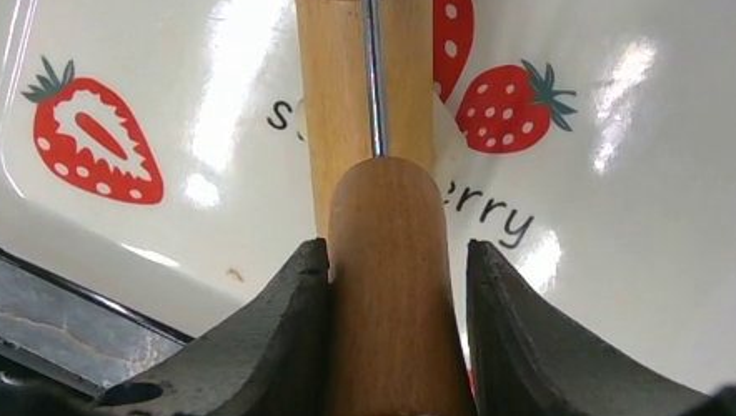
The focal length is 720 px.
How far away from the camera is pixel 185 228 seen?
0.30m

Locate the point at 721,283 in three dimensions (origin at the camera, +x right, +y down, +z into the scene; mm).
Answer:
(133, 29, 263)

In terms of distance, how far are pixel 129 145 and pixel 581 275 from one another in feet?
0.61

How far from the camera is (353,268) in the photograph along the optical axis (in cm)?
13.8

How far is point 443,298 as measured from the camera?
134 mm

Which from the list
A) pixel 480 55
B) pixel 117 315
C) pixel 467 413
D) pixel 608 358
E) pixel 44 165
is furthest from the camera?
pixel 117 315

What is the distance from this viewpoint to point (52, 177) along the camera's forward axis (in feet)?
1.00

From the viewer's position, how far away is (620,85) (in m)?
0.25

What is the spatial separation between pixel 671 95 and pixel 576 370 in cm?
19.0

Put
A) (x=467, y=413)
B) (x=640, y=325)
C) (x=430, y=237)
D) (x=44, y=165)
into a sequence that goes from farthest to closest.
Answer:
(x=44, y=165) → (x=640, y=325) → (x=430, y=237) → (x=467, y=413)

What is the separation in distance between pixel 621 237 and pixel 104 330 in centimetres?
22.8

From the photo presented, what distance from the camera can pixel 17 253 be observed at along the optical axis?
12.22 inches

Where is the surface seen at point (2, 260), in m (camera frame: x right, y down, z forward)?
(-0.155, 0.022, 0.316)

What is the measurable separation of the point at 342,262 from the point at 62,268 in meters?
0.21

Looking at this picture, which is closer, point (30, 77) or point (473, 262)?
point (473, 262)

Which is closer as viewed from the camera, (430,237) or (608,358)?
(608,358)

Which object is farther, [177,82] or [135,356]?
[135,356]

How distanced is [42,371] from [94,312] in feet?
0.15

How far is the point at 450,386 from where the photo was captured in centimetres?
11.4

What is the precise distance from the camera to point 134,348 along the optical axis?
33.2 cm

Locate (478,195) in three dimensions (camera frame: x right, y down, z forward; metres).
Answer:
(0.042, -0.005, 0.270)

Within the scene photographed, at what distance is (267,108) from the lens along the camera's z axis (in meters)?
0.28

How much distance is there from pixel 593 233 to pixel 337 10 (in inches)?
5.30
